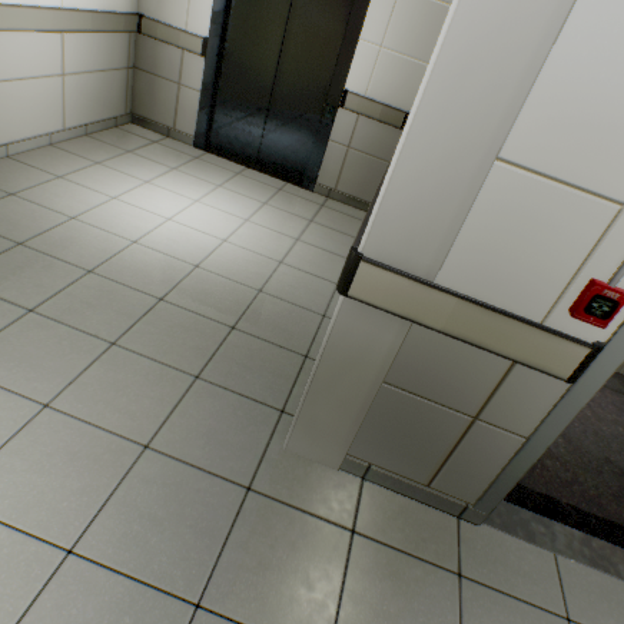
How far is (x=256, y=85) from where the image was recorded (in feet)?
16.1

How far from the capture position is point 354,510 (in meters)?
2.15

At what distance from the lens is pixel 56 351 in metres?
2.41

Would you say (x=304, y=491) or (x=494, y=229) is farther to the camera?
(x=304, y=491)

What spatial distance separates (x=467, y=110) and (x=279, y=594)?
183 cm

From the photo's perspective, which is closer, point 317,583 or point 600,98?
point 600,98

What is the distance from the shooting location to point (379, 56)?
438 centimetres

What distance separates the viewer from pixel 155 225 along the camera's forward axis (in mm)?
3681

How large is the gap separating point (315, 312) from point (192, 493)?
64.0 inches

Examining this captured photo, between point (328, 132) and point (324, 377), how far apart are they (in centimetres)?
360

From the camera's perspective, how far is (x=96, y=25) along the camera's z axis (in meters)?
4.21

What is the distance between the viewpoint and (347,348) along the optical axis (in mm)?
1896

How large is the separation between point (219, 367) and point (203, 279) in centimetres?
87

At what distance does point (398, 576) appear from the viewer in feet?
6.42

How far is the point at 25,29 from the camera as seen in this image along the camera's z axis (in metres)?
3.53

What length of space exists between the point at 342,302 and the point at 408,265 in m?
0.30

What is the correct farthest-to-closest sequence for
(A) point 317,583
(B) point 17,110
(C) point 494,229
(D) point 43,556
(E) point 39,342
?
(B) point 17,110, (E) point 39,342, (A) point 317,583, (D) point 43,556, (C) point 494,229

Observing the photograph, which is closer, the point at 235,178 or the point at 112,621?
the point at 112,621

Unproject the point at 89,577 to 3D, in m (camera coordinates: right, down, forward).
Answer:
(-0.78, 0.93, 1.66)

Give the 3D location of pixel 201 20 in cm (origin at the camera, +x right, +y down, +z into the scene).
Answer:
(-113, -299, 462)

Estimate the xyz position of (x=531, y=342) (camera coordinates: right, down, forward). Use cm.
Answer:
(80, 11, 165)

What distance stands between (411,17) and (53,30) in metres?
3.12

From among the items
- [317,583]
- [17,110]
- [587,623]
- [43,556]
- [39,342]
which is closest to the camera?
[43,556]
